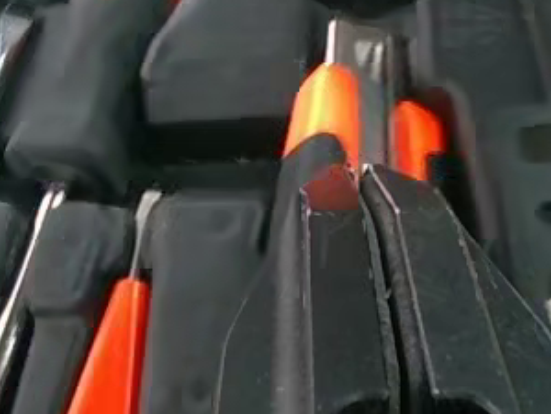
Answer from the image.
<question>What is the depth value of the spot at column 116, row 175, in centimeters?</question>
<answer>14.1 centimeters</answer>
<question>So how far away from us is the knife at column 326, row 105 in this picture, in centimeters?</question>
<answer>12.4 centimeters</answer>
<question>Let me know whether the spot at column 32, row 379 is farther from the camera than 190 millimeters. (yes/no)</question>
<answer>no</answer>
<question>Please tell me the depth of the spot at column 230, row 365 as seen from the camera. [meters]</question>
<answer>0.064 meters</answer>
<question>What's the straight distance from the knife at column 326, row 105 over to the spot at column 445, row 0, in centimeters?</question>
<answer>4.5 centimeters</answer>
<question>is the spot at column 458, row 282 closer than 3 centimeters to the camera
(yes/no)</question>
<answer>no</answer>
